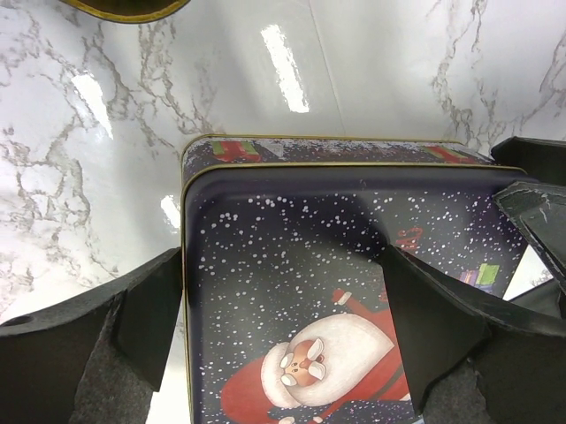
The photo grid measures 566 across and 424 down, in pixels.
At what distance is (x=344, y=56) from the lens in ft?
0.543

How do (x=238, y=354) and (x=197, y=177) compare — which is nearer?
(x=197, y=177)

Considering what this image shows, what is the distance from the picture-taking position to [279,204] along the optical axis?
0.127 m

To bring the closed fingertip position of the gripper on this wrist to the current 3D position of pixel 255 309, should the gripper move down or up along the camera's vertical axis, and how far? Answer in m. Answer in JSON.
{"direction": "down", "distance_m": 0.022}

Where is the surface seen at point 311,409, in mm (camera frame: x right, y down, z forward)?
(13, 105, 185)

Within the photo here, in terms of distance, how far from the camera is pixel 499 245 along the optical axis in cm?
16.6

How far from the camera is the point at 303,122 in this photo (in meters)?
0.176

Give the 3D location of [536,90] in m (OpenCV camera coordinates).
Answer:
(0.150, -0.074, 0.207)

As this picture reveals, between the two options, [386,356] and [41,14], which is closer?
[41,14]

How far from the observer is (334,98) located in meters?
0.174

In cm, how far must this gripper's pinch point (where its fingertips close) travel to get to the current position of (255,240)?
2.2

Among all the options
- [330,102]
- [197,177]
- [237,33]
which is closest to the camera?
[197,177]

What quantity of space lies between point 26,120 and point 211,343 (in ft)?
0.396

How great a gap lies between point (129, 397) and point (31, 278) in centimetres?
12.1

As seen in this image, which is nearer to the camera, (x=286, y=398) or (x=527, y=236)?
(x=527, y=236)

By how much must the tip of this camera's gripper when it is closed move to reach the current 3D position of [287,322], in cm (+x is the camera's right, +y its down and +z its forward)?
(0.2, 3.0, 0.4)

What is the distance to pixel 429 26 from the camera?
0.557 feet

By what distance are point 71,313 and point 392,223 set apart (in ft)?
0.375

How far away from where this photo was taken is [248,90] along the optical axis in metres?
0.161

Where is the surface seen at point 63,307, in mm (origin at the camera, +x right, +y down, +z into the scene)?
(-56, 23, 85)

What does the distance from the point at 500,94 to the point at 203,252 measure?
190 millimetres

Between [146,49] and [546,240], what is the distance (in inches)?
7.34

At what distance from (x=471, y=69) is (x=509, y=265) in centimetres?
10.7

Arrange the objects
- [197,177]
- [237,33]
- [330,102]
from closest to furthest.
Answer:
[197,177] < [237,33] < [330,102]

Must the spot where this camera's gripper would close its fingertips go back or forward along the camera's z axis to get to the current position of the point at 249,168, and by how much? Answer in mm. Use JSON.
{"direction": "back", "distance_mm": 21}

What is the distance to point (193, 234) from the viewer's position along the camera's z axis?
5.02 inches

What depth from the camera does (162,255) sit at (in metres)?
0.132
